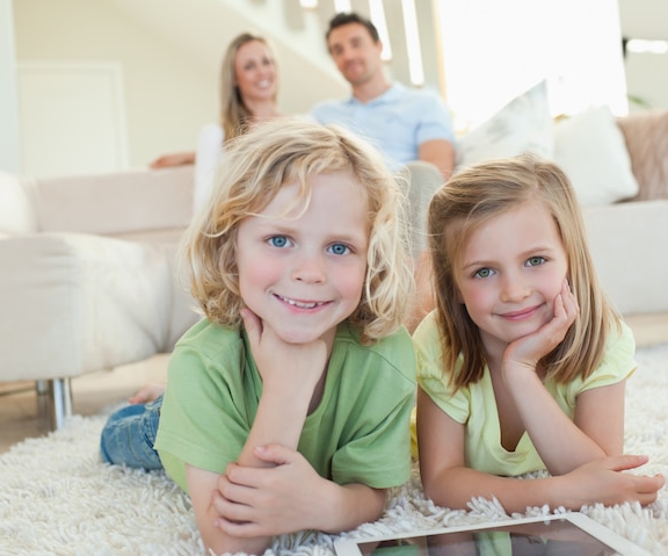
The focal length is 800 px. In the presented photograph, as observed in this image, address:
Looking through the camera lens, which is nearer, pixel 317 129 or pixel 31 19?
pixel 317 129

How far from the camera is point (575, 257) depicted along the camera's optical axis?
37.4 inches

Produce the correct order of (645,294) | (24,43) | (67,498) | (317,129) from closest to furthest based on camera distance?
1. (317,129)
2. (67,498)
3. (645,294)
4. (24,43)

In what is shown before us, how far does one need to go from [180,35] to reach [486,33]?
2294 mm

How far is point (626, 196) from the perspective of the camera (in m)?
2.42

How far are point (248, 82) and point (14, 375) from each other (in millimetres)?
1438

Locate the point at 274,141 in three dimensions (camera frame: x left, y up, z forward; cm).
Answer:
(6, 14, 83)

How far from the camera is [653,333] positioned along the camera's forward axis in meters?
2.76

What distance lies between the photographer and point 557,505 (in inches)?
32.1

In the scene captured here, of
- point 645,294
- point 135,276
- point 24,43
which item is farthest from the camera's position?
point 24,43

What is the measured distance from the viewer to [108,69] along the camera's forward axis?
5.95 metres

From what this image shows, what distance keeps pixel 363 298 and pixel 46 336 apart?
870mm

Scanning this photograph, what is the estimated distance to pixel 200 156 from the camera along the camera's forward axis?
101 inches

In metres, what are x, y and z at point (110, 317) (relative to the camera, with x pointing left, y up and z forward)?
(0.48, -0.08, 1.69)

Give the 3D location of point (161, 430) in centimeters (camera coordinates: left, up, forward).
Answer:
(18, -16, 83)

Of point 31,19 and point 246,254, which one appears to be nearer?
point 246,254

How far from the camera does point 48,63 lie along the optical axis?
5.85 meters

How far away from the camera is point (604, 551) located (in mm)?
657

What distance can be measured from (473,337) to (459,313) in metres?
0.03

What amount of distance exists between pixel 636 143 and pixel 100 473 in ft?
6.46

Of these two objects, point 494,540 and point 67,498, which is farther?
point 67,498

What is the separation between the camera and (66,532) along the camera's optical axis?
87 cm

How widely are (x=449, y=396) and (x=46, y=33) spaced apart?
573cm
